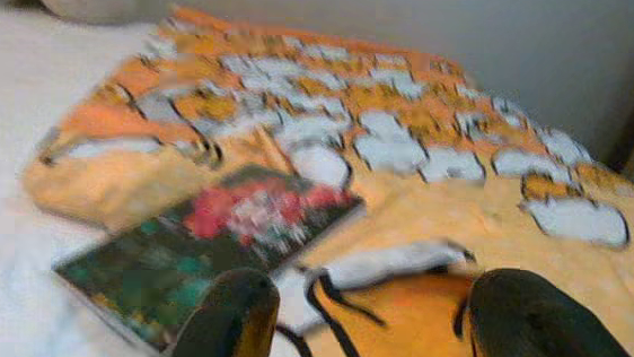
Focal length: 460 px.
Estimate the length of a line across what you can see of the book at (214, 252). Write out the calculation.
Physical size: about 20.6 cm
Opposite edges: (98, 313), (335, 189)
Size in the image = sqrt((335 - 98)^2 + (313 - 189)^2) = 267 px
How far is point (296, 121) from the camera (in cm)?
66.3
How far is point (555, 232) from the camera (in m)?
0.499
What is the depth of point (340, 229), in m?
0.356
